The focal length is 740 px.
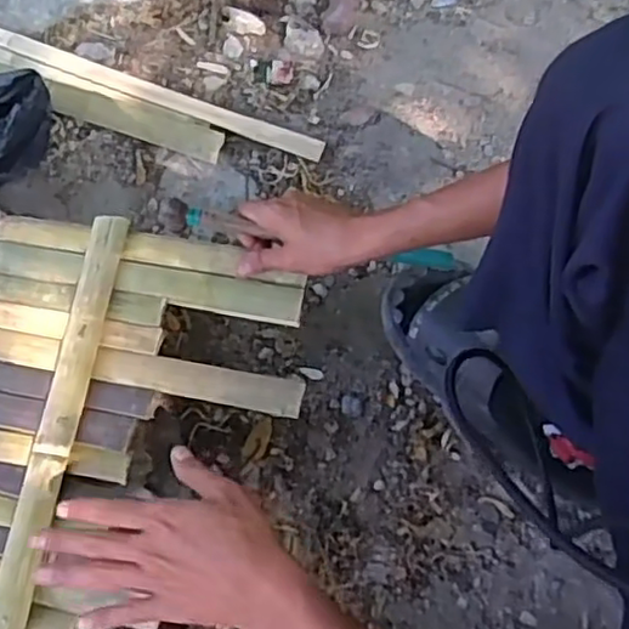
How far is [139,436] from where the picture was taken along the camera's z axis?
0.69m

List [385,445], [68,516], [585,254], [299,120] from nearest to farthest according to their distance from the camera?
[585,254] < [68,516] < [385,445] < [299,120]

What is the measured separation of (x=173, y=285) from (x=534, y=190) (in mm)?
371

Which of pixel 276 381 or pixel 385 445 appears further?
pixel 385 445

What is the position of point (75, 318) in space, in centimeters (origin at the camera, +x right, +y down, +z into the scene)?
(-22.6, 0.3, 69.2)

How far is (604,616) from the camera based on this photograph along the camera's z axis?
79.1cm

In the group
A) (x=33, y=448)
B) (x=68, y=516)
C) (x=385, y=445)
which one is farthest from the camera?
(x=385, y=445)

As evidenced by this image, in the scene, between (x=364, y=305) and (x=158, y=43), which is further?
(x=158, y=43)

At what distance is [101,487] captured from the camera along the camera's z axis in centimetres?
65.7

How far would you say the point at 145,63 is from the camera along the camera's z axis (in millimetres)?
909

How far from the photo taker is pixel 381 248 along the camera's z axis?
0.64 m

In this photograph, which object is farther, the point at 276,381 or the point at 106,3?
the point at 106,3

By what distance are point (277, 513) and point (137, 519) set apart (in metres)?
0.21

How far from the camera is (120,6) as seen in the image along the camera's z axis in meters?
0.93

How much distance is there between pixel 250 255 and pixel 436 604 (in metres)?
0.37

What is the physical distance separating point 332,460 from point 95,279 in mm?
300

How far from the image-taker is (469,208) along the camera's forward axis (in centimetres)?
61.2

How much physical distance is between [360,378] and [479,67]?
0.45 m

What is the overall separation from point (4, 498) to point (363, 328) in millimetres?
394

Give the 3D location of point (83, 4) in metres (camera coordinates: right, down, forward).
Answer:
(-0.311, -0.417, 0.932)

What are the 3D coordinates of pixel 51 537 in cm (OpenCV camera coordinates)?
(-20.3, 16.9, 58.3)

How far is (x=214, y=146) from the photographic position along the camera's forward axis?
0.84 meters

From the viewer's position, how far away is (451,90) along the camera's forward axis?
93.3cm
